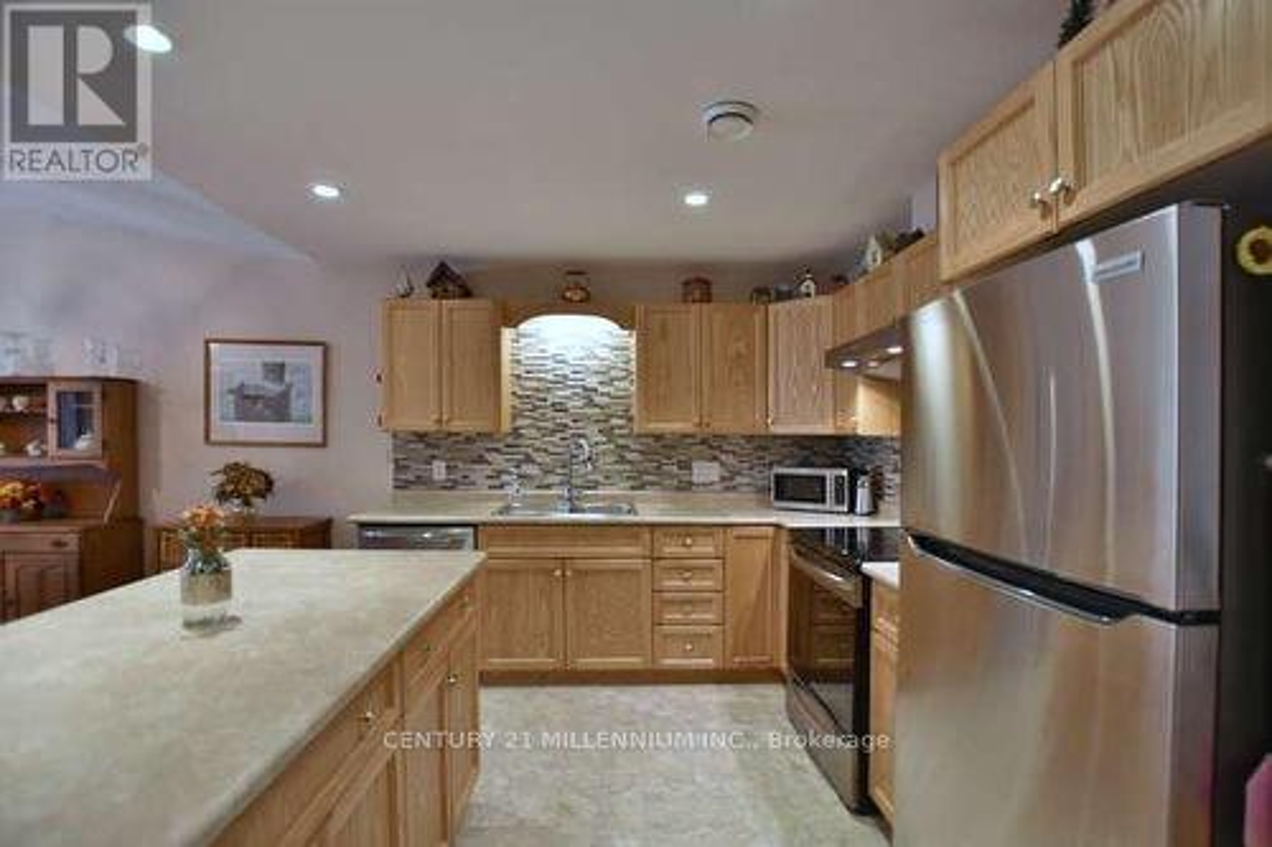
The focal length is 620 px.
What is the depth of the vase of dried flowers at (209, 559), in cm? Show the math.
Edges: (206, 504), (206, 628)
Actual span ≈ 29.2 cm
Span in pixels = 628 − 504 = 124 px
Distance from the camera = focal length × actual span / span in pixels = 620 × 29.2 / 124 = 146.0 cm
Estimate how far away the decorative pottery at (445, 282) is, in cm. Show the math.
Edges: (424, 286), (470, 286)
Actual span ≈ 27.5 cm
Span in pixels = 470 − 424 = 46 px
Distance from the camera = focal length × actual span / span in pixels = 620 × 27.5 / 46 = 370.7 cm
